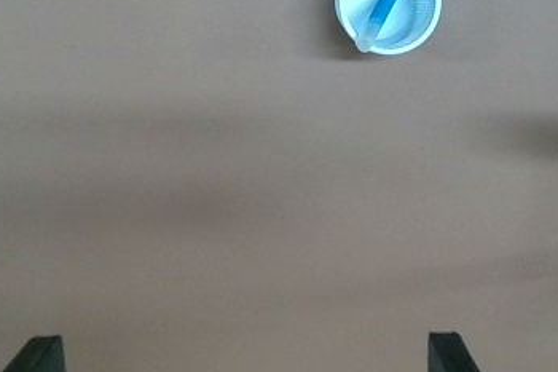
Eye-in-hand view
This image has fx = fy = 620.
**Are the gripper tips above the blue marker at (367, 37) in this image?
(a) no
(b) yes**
(a) no

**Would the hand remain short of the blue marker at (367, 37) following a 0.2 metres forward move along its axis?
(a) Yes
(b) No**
(a) Yes

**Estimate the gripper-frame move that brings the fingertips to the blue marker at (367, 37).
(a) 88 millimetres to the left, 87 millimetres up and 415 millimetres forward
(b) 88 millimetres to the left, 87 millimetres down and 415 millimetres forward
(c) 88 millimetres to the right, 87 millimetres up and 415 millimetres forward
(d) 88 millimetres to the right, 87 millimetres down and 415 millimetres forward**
(c) 88 millimetres to the right, 87 millimetres up and 415 millimetres forward

